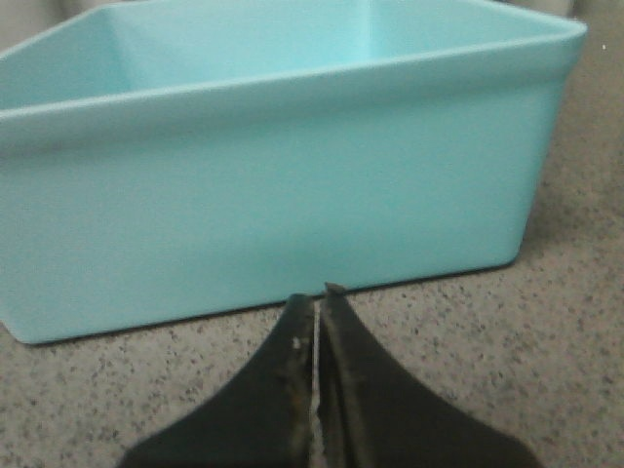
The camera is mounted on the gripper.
> From where this photo was taken, how far away is pixel [421, 187]?
It's about 18.0cm away.
> Between pixel [586, 270] and pixel [292, 159], which is nearer the lens?
Pixel [292, 159] is closer.
> depth of pixel [441, 453]
The camera is 5.1cm from pixel [441, 453].
